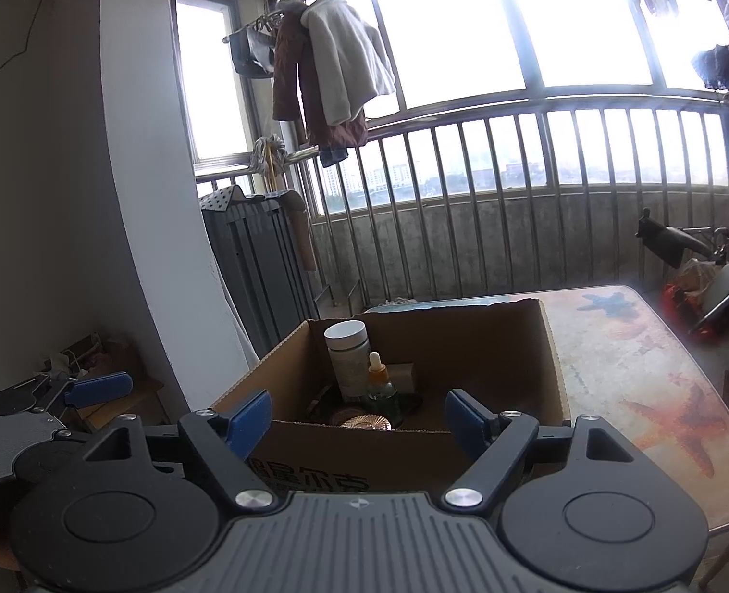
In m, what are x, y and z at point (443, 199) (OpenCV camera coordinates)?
(0.409, -0.504, 1.808)

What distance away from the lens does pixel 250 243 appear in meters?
1.307

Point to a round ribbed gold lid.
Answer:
[363, 420]

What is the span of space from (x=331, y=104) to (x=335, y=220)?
0.931 metres

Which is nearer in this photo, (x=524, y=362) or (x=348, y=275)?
(x=524, y=362)

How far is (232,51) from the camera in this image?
1.505 m

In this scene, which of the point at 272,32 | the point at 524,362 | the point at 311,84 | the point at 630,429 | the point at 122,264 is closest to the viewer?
the point at 630,429

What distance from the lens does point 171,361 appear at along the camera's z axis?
92.0cm

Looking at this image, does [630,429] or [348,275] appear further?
[348,275]

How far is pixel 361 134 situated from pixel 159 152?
98.4 centimetres

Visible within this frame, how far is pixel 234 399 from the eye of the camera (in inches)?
13.52

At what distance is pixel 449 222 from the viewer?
1836 millimetres

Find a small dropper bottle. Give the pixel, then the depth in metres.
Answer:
(378, 383), 0.413 metres

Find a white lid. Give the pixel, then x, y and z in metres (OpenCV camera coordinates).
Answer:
[346, 332], at (-0.022, 0.045, 0.454)

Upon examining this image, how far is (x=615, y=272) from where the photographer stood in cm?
147.6

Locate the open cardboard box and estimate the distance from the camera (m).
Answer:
(552, 361), 0.266 m

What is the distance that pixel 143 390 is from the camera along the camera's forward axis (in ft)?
3.165

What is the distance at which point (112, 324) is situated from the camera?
101.0cm

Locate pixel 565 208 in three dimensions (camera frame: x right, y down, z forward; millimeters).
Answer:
(966, -431, 1512)

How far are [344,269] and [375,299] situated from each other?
10.47 inches

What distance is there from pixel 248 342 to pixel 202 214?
49.2 cm
